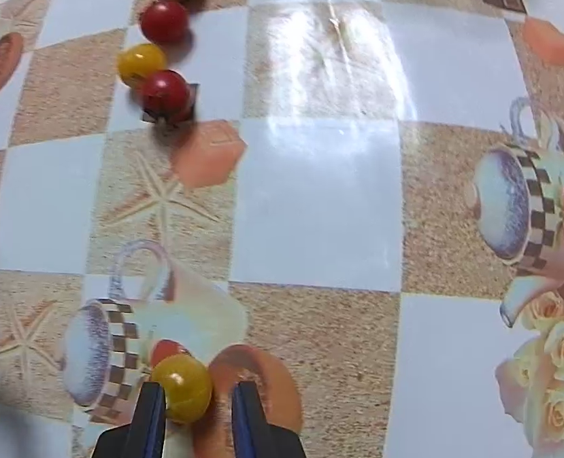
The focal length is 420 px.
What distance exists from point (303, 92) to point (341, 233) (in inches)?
2.36

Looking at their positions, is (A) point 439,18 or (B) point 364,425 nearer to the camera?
(B) point 364,425

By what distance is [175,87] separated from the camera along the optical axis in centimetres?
15.5

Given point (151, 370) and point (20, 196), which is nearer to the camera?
point (151, 370)

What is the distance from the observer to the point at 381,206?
150mm

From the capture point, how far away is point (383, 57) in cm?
16.5

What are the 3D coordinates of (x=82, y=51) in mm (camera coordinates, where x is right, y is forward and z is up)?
(-100, 191, 99)

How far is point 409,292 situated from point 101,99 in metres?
0.159

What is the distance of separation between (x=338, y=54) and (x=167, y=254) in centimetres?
11.0

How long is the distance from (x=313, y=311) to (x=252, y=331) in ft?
0.076

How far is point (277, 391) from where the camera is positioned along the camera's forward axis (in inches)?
5.48

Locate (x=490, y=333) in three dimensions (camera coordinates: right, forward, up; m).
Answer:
(0.077, 0.134, -0.034)

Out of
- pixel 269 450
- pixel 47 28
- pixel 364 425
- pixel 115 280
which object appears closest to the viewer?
pixel 269 450

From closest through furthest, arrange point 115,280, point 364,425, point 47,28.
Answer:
point 364,425
point 115,280
point 47,28

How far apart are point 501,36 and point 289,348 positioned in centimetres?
16.9

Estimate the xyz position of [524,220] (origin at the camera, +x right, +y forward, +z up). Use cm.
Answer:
(9.4, 14.2, 0.7)

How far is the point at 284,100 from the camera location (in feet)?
0.543

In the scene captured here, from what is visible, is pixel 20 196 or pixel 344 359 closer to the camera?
pixel 344 359

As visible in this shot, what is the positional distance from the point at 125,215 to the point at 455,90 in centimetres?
14.7

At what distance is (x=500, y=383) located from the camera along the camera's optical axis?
12.9 centimetres

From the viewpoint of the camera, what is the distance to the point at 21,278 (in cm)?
16.4

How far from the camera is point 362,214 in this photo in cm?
15.1

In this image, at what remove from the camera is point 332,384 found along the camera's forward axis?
0.137 meters
